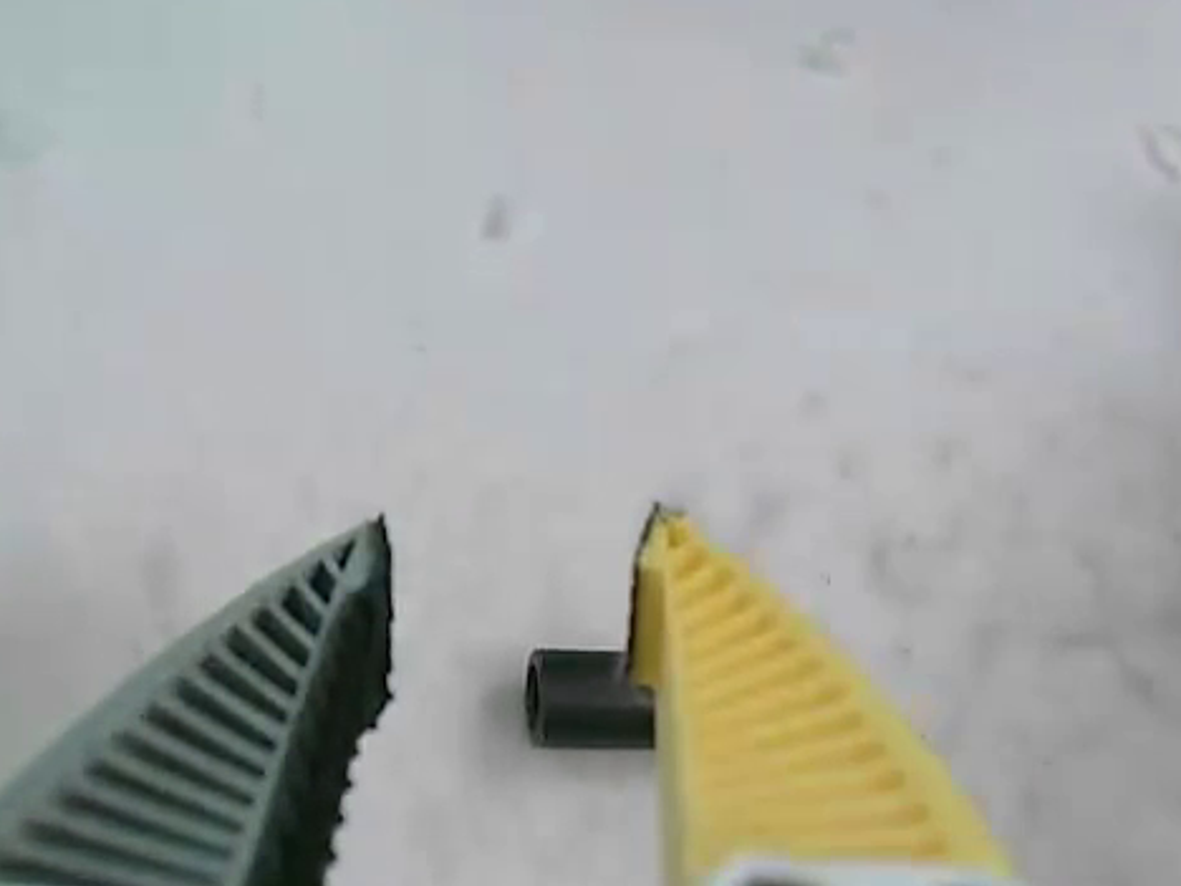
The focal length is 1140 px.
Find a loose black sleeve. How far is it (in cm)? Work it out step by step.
Position in the image: (586, 695)
Opposite edges: (590, 649), (590, 748)
Size in the image = 748 − 649 = 99 px
Physical size ≈ 1.7 cm
Distance = focal length × physical size / size in the image = 1140 × 1.7 / 99 = 19.6 cm
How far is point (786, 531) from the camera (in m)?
0.243
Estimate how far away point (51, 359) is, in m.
0.249
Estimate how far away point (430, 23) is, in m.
0.343
